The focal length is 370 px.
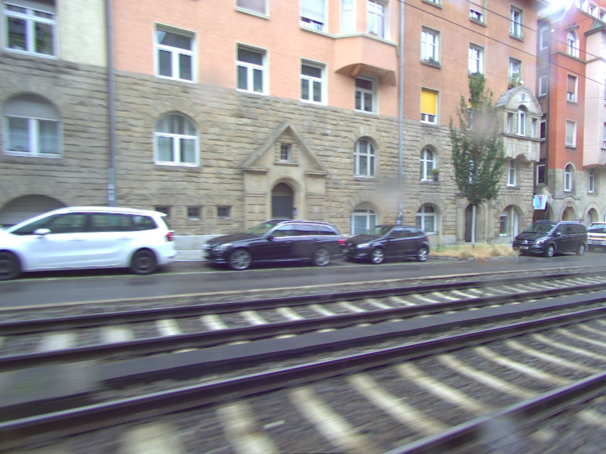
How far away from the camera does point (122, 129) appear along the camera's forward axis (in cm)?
1396

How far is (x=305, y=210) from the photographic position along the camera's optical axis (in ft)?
57.5

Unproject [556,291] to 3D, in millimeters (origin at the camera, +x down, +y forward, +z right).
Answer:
(1446, 8466, 5920)

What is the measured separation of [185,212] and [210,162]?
2230 mm

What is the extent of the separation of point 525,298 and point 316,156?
1175 cm

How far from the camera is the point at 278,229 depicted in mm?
13101

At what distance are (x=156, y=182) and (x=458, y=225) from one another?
17.3m

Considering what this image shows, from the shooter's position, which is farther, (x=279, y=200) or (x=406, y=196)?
(x=406, y=196)

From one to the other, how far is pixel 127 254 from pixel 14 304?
248 centimetres

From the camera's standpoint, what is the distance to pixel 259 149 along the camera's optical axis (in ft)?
52.8

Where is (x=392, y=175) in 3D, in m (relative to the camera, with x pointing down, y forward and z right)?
(-2.69, 20.22, 4.93)

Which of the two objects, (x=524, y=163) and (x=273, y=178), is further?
(x=524, y=163)

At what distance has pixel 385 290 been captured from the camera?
8060 millimetres

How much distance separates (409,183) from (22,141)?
57.0ft

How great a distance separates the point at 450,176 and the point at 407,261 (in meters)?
7.07

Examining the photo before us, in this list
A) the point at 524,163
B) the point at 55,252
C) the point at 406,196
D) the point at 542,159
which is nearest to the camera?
the point at 55,252

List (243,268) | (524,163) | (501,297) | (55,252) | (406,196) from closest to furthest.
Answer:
(501,297) → (55,252) → (243,268) → (406,196) → (524,163)

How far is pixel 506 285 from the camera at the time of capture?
9.42 meters

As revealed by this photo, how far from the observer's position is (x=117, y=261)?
969cm

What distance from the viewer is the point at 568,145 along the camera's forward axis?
94.8 feet

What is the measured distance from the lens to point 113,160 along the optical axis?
1377 centimetres

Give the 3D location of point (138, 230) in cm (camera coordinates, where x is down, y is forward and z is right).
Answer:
(10, 989, -426)

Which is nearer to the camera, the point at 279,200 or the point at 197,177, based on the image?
the point at 197,177
